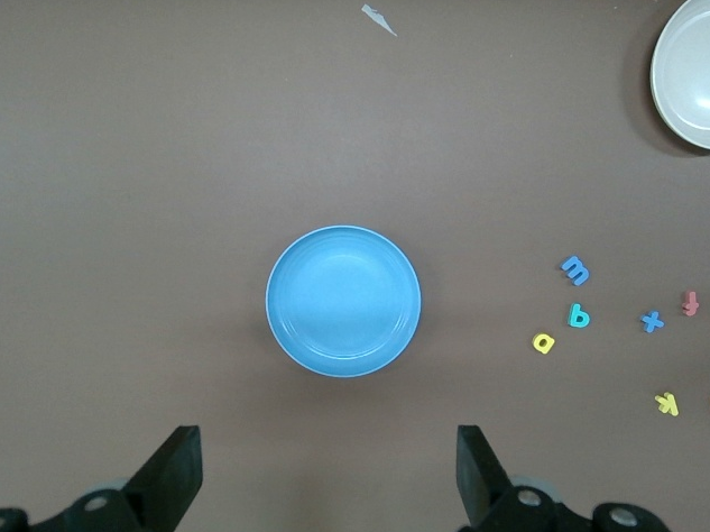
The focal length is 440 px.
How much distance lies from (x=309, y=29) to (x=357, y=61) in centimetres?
7.1

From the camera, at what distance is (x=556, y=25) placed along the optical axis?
1.773 feet

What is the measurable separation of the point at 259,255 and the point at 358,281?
134 millimetres

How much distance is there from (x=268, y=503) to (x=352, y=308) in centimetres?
31.1

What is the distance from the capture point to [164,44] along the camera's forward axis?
1.787 ft

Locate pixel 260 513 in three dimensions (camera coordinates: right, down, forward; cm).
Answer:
(-13.6, 35.6, 61.7)

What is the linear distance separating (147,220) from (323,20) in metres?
0.34

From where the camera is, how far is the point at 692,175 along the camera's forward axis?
0.56 metres

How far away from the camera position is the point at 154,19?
0.54 meters

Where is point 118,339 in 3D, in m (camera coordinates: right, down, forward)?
(-0.322, 0.100, 0.588)

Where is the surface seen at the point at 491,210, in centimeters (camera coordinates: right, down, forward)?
(17.9, -7.3, 56.7)

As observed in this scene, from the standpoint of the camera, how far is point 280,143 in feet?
1.83

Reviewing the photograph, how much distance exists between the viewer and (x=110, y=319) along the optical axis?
0.58 meters

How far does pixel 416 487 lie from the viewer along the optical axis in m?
0.61

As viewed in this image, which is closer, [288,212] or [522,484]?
[288,212]

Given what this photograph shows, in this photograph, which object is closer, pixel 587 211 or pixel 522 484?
pixel 587 211

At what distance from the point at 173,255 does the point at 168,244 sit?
0.052 ft

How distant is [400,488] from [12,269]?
23.97 inches

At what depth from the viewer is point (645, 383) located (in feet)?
1.95

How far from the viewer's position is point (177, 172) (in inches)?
22.15

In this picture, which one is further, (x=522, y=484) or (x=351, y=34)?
(x=522, y=484)
